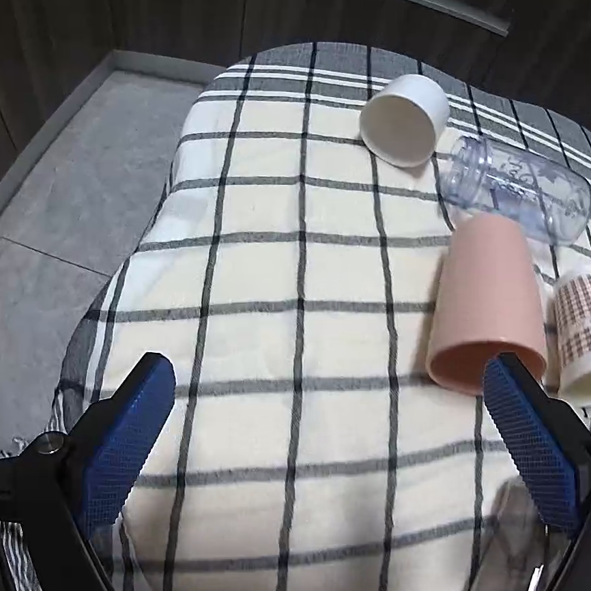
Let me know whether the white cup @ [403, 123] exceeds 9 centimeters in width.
no

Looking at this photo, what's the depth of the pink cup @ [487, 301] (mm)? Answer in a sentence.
The pink cup @ [487, 301] appears at a camera distance of 223 millimeters.

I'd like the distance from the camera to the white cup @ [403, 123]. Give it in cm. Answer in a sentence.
In camera coordinates, the white cup @ [403, 123] has a depth of 32.9 centimeters.

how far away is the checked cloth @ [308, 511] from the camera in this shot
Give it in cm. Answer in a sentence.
The z-distance from the camera to the checked cloth @ [308, 511] is 19.8 centimeters.

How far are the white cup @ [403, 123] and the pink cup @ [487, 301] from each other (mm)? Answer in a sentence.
The straight-line distance between the white cup @ [403, 123] and the pink cup @ [487, 301] is 171 millimeters.

